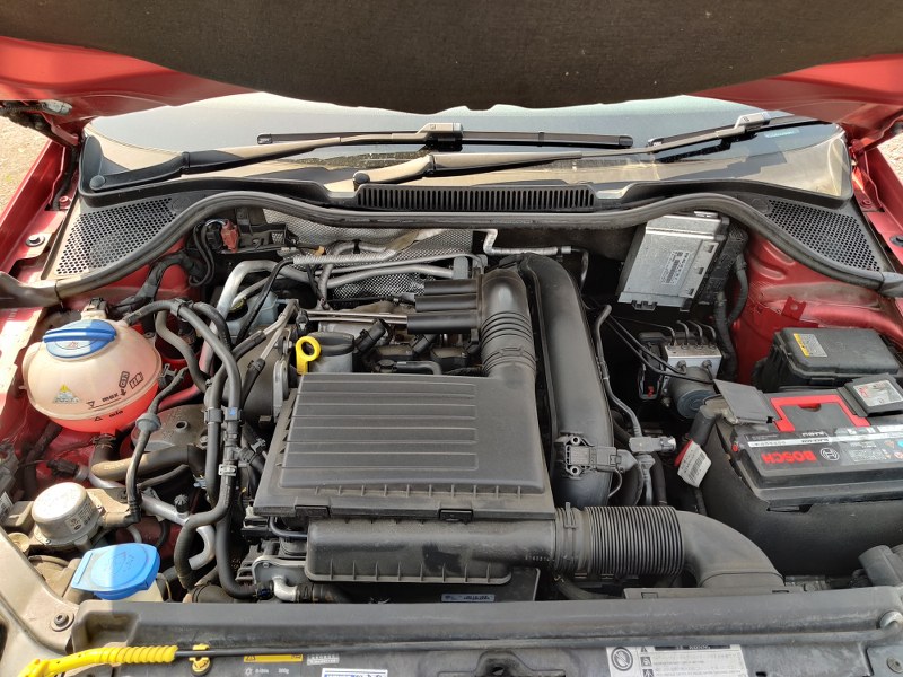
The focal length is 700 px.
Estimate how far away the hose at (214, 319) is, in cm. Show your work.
Endpoints: (193, 302), (233, 345)
Physical span ≈ 7.6 cm
Apparent span = √((233 − 193)² + (345 − 302)²) = 59 px
Distance = focal length × physical span / apparent span = 700 × 7.6 / 59 = 90.2 cm
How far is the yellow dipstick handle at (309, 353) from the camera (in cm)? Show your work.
Endpoints: (305, 335), (305, 374)
Physical span ≈ 5.2 cm
Apparent span = 374 − 335 = 39 px
Distance = focal length × physical span / apparent span = 700 × 5.2 / 39 = 93.3 cm
